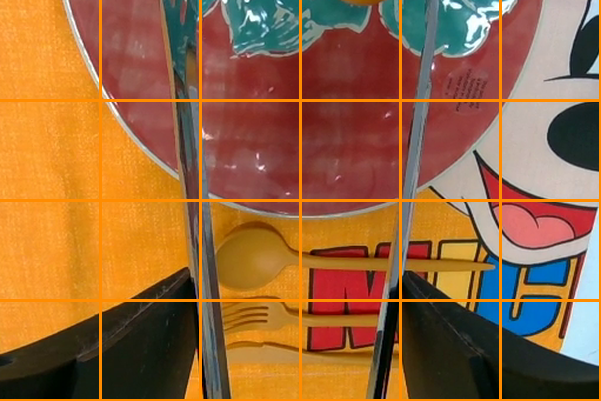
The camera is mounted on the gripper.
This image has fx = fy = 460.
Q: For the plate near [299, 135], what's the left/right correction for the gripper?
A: The horizontal offset in the image from the tool tip to the plate near [299, 135] is 0.4 cm left.
